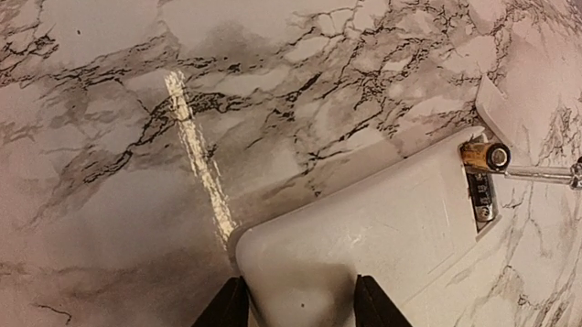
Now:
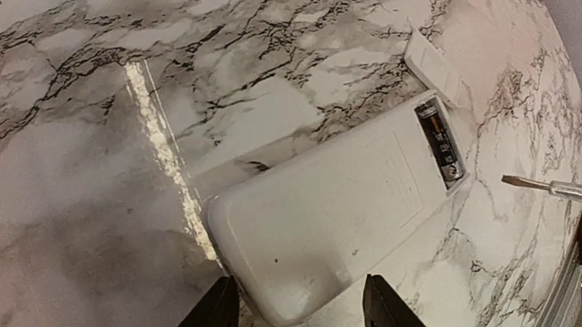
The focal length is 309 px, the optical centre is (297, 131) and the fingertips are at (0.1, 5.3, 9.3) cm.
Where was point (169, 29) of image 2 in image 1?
[268, 76]
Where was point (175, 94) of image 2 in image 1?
[277, 145]
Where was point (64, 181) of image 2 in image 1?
[162, 229]
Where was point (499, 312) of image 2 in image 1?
out of view
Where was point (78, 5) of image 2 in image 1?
[168, 43]
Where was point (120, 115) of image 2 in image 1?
[222, 165]
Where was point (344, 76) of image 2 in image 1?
[426, 125]
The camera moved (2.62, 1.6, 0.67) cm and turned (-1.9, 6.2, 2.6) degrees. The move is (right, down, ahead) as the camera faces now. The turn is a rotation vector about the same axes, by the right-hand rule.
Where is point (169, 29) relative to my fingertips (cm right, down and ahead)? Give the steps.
Same point in image 1: (268, 76)
Lens distortion: too large to triangulate
Depth by eye ≈ 11.5 cm
Right of the camera ≈ -5.3 cm
Down from the camera ≈ -4.2 cm
Offset = (right, down, depth) - fingertips = (-5.3, -4.2, 11.5) - (0.1, 5.3, 9.3) = (-5.4, -9.5, 2.2) cm
Between the fingers? no
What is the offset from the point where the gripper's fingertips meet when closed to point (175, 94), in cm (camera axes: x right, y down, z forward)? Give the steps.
Same point in image 1: (277, 145)
Lens distortion: too large to triangulate
Depth by eye ≈ 11.1 cm
Right of the camera ≈ -4.7 cm
Down from the camera ≈ -1.4 cm
Offset = (right, down, depth) - fingertips = (-4.7, -1.4, 11.1) - (0.1, 5.3, 9.3) = (-4.8, -6.7, 1.8) cm
Between the fingers? no
